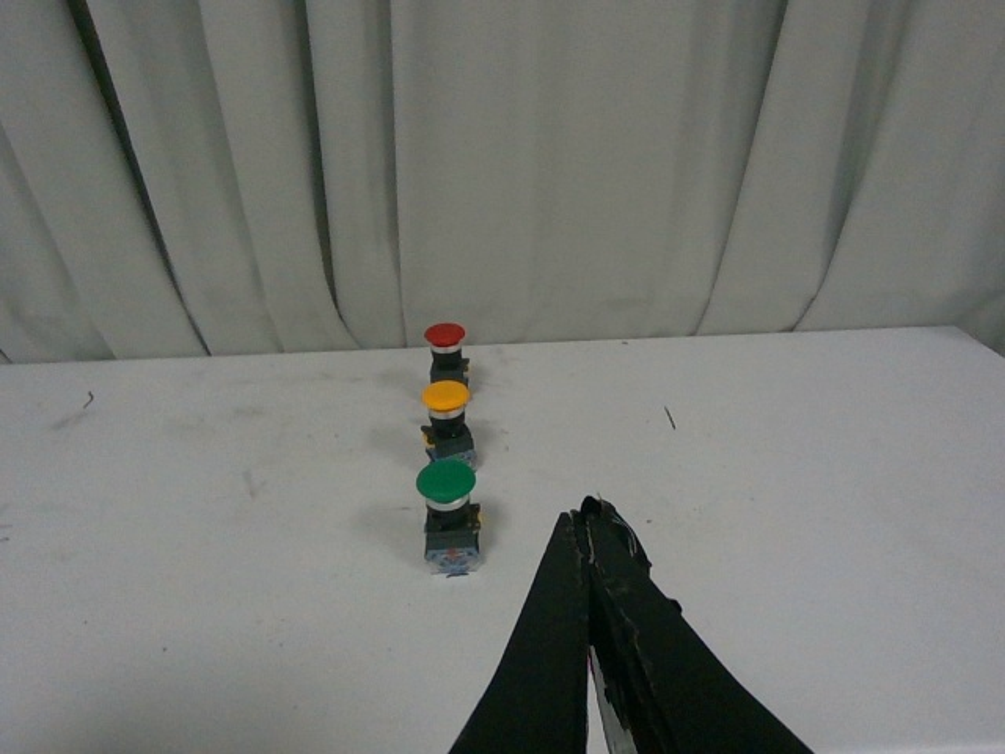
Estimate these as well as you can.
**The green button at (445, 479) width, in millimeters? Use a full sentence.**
The width of the green button at (445, 479) is 37 millimeters.

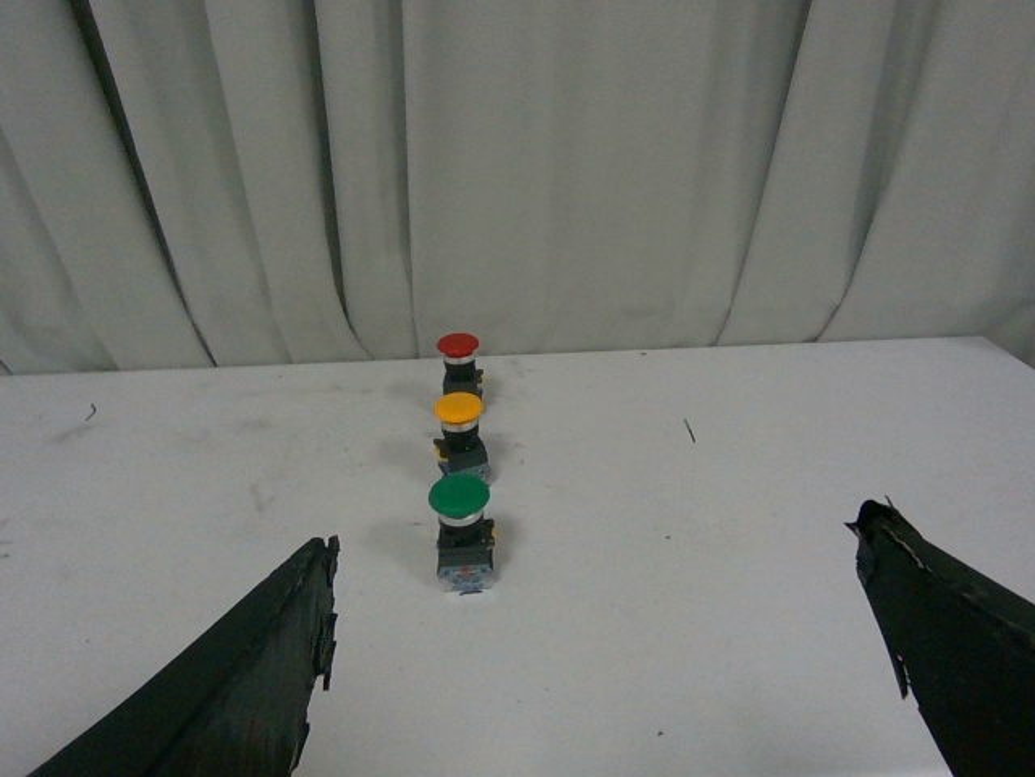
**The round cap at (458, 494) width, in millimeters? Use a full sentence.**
The width of the round cap at (458, 494) is 37 millimeters.

